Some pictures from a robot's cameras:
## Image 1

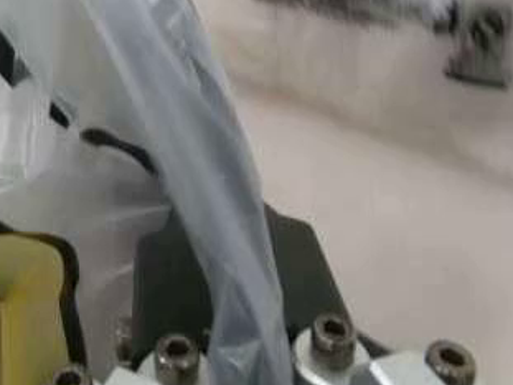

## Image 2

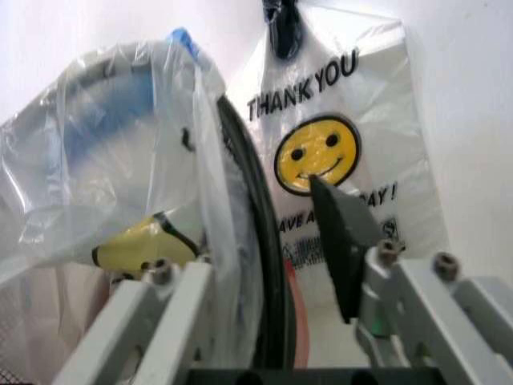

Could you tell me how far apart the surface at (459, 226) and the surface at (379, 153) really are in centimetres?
13.6 centimeters

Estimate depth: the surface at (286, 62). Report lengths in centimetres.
40.3 centimeters

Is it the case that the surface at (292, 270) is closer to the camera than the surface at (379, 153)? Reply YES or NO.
NO

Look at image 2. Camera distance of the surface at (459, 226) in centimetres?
36.5 centimeters

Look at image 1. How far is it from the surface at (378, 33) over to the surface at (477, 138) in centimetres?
8.6 centimeters

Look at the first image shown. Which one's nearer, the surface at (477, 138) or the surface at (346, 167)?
The surface at (477, 138)

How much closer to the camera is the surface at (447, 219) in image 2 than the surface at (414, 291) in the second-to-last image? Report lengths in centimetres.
12.3 centimeters

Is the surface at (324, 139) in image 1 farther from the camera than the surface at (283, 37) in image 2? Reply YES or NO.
YES

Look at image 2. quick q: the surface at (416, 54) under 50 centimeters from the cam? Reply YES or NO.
YES

